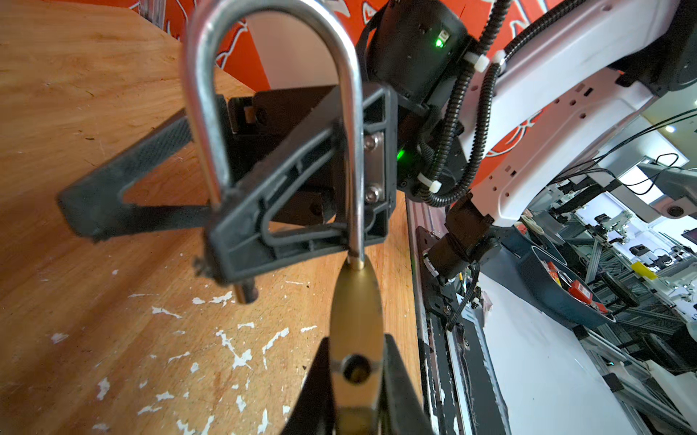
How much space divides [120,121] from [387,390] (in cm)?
41.6

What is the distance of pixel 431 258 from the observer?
0.435 metres

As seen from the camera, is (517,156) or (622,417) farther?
(622,417)

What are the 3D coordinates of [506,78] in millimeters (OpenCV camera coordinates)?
(130, -105, 209)

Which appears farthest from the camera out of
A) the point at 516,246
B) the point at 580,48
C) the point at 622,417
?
the point at 516,246

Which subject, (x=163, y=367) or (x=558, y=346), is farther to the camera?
(x=558, y=346)

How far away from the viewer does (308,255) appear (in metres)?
0.082

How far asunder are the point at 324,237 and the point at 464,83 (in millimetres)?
160

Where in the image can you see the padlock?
(356, 301)

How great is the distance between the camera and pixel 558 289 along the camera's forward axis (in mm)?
587

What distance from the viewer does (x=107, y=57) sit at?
373mm

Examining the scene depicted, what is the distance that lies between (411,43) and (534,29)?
0.136m

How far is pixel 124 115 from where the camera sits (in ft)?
1.040

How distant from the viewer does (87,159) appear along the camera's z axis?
25.2 cm

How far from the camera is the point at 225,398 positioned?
0.611 feet

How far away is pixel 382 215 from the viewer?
11.2 centimetres

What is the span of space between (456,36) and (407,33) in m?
0.031

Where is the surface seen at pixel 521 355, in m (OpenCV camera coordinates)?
(0.292, 0.240, 0.429)
